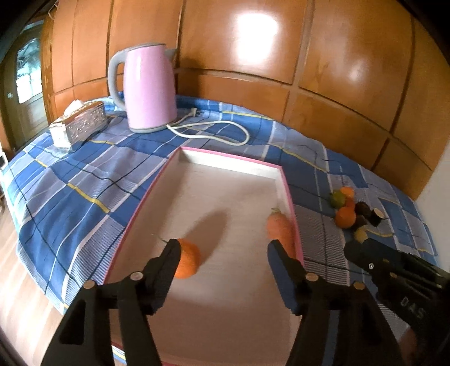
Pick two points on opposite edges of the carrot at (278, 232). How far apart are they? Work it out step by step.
Real size ≈ 3.5 cm
Opposite edges: (266, 233), (295, 232)
Apparent size = √((295 - 266)² + (233 - 232)²) = 29 px
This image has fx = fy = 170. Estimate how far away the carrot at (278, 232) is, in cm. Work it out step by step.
Distance from the camera = focal length × real size / apparent size = 170 × 3.5 / 29 = 20.5 cm
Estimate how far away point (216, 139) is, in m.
0.357
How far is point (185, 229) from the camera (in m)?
0.204
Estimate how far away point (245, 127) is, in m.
0.479
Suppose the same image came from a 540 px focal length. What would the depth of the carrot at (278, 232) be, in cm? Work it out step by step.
Distance from the camera = focal length × real size / apparent size = 540 × 3.5 / 29 = 65.2 cm
